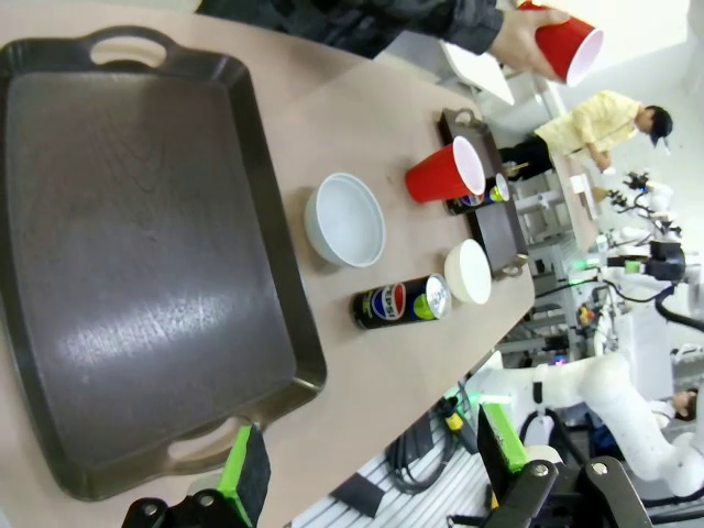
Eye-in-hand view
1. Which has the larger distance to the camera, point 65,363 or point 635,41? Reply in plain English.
Point 635,41 is the farther one.
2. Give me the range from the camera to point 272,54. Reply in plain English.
489 mm or so.
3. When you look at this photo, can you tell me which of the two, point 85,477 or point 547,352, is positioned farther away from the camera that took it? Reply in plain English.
Point 547,352 is deeper.
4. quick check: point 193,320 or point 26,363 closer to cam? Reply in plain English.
I'd say point 26,363.
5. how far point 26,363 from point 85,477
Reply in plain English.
Around 103 mm.
